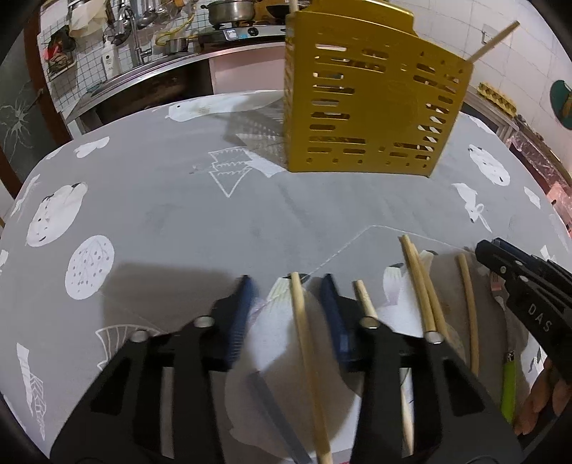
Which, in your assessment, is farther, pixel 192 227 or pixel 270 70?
pixel 270 70

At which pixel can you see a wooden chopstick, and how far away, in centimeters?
(303, 343), 10.5 centimeters

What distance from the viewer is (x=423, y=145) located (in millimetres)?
163

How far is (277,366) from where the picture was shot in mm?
97

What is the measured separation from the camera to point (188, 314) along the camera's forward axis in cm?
11.1

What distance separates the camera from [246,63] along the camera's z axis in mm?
805

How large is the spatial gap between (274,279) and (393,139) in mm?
146

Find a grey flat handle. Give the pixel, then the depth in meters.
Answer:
[272,410], 0.082 meters

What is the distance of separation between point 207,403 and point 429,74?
0.216m

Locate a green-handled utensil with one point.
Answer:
(507,386)

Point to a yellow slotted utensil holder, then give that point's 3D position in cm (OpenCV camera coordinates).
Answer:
[371,107], at (6.3, -8.8, 13.6)

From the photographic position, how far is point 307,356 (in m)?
0.100

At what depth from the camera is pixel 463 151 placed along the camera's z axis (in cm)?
22.8

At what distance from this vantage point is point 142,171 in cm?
17.9

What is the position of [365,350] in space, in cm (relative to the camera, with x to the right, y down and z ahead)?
(2.9, 4.5, 6.8)

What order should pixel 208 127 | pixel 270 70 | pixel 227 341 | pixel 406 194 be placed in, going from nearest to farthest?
pixel 227 341 → pixel 406 194 → pixel 208 127 → pixel 270 70

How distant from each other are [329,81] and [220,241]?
12.8cm

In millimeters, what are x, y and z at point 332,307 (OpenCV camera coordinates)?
(21, 36, 94)

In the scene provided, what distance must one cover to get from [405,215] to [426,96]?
100 millimetres

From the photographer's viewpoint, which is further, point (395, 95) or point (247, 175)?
point (247, 175)

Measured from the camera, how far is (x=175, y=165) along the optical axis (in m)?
0.183
